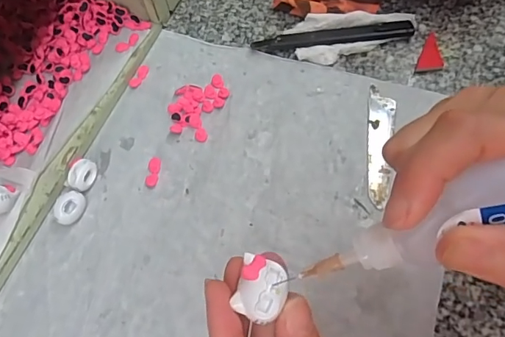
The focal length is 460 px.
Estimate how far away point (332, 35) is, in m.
0.397
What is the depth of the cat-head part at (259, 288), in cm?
19.4
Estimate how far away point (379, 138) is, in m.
0.356
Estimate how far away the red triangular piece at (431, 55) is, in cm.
39.3
